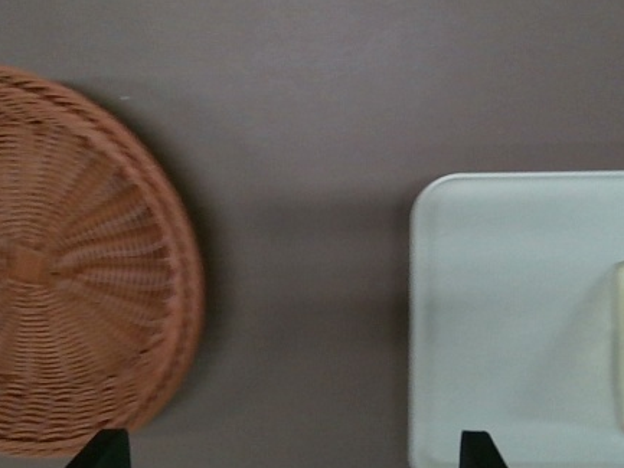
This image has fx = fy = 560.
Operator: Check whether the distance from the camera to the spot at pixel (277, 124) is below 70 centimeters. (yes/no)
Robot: Yes
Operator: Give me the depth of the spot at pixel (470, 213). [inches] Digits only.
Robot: 16.4
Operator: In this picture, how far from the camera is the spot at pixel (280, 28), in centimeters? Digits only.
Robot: 40.5
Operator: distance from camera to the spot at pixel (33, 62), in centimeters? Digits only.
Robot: 42.8
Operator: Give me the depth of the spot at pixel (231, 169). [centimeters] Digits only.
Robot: 42.9
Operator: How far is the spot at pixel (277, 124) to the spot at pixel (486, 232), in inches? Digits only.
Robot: 6.9
